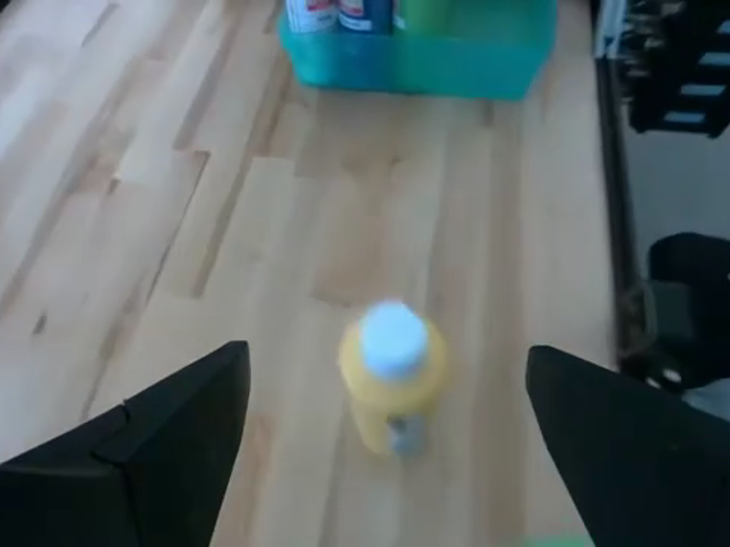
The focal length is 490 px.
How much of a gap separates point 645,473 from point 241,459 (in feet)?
0.998

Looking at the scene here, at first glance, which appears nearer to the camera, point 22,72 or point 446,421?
point 446,421

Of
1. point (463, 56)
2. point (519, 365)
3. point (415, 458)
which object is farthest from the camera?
point (463, 56)

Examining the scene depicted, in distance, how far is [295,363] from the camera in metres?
0.364

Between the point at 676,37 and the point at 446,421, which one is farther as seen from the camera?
the point at 676,37

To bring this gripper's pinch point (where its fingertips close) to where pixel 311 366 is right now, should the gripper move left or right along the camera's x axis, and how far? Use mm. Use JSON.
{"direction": "left", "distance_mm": 46}

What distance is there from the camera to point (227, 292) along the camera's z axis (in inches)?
15.62

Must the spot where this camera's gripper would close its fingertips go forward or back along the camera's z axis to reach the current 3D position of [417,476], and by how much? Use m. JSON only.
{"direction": "forward", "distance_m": 0.212}

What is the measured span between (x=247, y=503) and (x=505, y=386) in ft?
0.632

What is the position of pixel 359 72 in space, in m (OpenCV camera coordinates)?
(-0.006, -0.197, 0.483)

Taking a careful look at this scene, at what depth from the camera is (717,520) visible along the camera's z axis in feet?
0.200

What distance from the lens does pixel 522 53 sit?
0.440 meters

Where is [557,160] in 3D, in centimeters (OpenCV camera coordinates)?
(17.2, -10.2, 44.9)

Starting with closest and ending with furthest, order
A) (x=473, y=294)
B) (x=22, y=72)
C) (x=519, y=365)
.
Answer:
1. (x=519, y=365)
2. (x=473, y=294)
3. (x=22, y=72)

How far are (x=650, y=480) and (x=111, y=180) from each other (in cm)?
49.7

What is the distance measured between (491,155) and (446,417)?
24.4cm

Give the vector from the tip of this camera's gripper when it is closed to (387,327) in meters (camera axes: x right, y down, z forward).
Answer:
(0.003, 0.003, 0.098)

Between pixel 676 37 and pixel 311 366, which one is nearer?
pixel 311 366

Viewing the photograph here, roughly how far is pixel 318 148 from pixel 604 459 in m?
0.424

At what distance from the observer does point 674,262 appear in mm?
657

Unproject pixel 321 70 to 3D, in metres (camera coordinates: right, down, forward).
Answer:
(-0.044, -0.202, 0.490)

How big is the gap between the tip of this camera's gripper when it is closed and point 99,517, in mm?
67

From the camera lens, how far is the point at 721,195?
37.84 inches

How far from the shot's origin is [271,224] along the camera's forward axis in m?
0.428

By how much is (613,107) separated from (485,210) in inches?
6.97

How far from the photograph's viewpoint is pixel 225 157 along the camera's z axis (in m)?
0.469

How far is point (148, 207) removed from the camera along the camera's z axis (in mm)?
444
